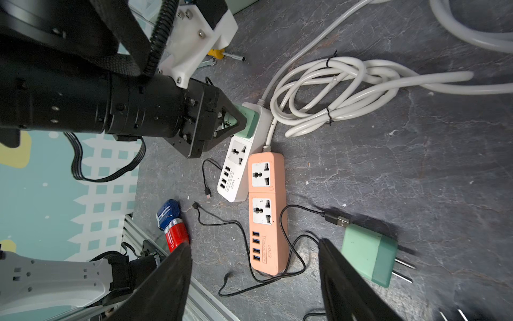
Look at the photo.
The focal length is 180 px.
the orange plastic power strip at [266, 165] along-axis offset from the gripper tips	172 mm.
the white power strip at [232, 184] distance from fingertips	215 mm.
the orange plastic power strip at [266, 165] side-to-side offset from the jaws	19 mm to the right.
